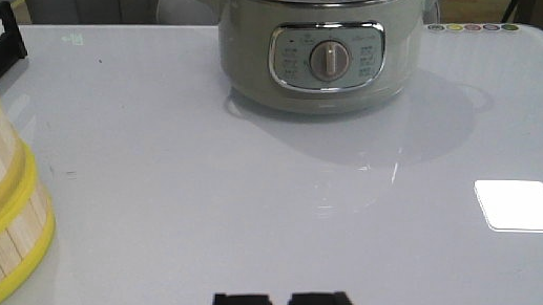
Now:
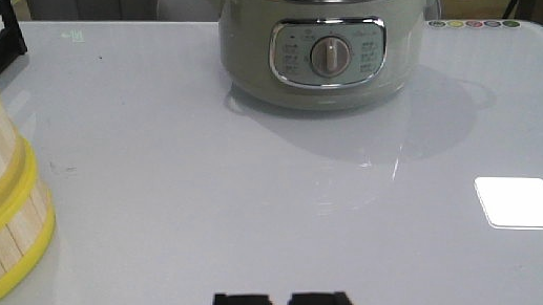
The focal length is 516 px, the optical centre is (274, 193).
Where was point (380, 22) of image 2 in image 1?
[379, 26]
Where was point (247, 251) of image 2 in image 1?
[246, 254]
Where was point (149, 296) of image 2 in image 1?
[149, 299]
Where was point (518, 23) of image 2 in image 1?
[516, 27]
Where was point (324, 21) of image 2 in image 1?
[323, 25]
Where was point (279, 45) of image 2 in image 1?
[279, 49]
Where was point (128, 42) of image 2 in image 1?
[128, 46]
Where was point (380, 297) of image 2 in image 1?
[380, 300]
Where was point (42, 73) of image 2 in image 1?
[42, 77]
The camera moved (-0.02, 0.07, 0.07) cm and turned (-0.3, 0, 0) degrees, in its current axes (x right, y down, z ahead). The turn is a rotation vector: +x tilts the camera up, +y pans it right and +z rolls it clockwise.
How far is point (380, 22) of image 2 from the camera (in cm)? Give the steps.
In image 1: (379, 26)
Lens distortion: small
Corrected for the turn = (379, 26) rotated by (0.3, 0, 0) degrees = (379, 23)
Shift in x = 379 − 380 = -1 px, too small to triangulate
Depth ≈ 52.7 cm
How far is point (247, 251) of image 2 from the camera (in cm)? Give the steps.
In image 1: (246, 254)
Lens distortion: small
Corrected for the turn = (246, 254) rotated by (0.3, 0, 0) degrees = (246, 251)
Shift in x = 246 − 247 = -1 px, too small to triangulate
Depth ≈ 43.4 cm
